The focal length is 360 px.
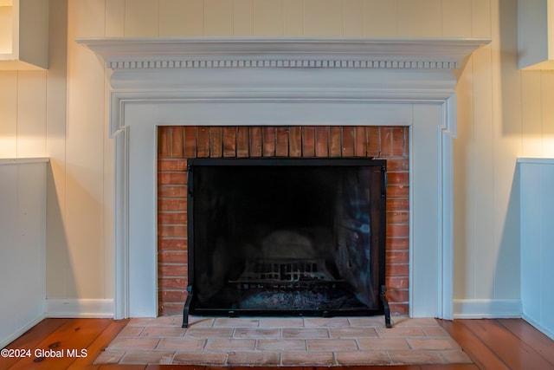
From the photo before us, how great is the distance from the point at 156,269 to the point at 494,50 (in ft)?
6.57

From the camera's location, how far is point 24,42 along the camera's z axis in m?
1.66

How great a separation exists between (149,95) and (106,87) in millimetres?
249

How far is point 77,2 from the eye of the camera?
1798 mm

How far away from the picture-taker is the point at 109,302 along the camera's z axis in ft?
5.93

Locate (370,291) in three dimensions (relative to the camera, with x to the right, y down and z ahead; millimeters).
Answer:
(465, 527, 1790)

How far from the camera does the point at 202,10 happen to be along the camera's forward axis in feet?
5.83

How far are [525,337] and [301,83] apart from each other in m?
1.53

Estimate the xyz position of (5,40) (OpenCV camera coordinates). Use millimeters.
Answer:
(-1373, -731, 1831)

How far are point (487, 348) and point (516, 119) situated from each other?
111 cm

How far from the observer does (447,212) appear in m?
1.76

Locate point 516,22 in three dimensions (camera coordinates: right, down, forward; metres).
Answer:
(1.20, -0.82, 1.82)

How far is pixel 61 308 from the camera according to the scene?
1.81 metres

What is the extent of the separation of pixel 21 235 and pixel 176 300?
77 cm

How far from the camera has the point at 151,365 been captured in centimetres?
138

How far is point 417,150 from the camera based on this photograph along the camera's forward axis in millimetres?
1771

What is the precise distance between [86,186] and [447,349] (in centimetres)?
181

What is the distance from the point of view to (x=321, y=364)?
1.38 meters
